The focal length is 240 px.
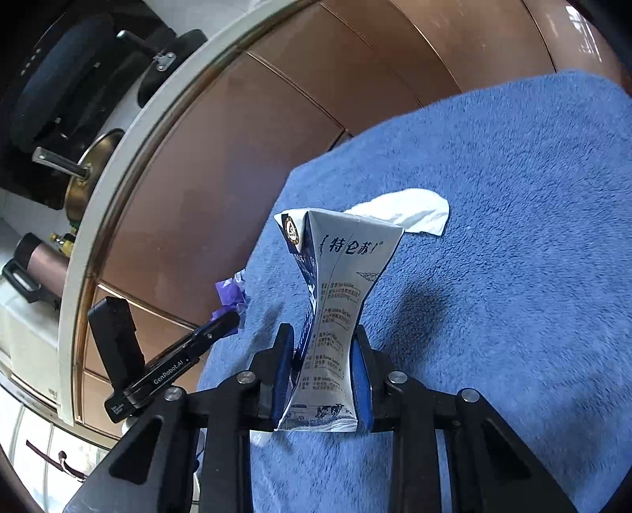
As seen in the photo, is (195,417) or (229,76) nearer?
(195,417)

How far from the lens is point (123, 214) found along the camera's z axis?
0.341 meters

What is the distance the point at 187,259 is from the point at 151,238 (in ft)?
0.284

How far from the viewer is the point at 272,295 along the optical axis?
309 millimetres

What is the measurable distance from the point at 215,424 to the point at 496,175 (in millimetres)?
214

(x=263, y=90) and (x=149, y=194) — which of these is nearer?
(x=149, y=194)

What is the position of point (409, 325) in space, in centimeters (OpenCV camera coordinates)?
(5.8, 3.8, 15.1)

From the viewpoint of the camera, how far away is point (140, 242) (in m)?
0.375

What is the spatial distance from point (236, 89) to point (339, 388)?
1.732 feet

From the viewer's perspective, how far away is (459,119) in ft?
0.612

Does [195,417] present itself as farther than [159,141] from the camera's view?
No

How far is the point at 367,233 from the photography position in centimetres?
9.0

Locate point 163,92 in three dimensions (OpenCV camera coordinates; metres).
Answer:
(-0.299, -0.332, 0.295)

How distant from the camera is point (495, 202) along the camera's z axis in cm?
13.4

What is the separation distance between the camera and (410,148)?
0.228 metres

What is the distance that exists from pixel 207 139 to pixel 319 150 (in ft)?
0.806

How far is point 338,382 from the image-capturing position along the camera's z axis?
108 mm

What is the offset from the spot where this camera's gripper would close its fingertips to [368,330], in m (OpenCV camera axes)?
(0.034, 0.010, 0.046)

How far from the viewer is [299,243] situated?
0.092m

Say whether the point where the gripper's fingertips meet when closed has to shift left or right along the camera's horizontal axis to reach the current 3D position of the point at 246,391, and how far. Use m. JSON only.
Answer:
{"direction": "left", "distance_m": 0.025}

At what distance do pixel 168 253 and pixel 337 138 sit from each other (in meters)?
0.447

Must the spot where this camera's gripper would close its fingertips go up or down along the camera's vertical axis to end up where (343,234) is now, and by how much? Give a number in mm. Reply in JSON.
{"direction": "up", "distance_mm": 49}

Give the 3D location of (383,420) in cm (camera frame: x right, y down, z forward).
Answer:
(1.9, 4.6, 6.2)

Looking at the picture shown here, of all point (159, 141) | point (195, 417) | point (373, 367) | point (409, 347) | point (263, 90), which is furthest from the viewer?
point (263, 90)

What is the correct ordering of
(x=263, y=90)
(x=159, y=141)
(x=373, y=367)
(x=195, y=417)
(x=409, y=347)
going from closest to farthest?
(x=195, y=417) → (x=373, y=367) → (x=409, y=347) → (x=159, y=141) → (x=263, y=90)

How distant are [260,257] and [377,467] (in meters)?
0.344

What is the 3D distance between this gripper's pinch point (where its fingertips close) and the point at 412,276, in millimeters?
81
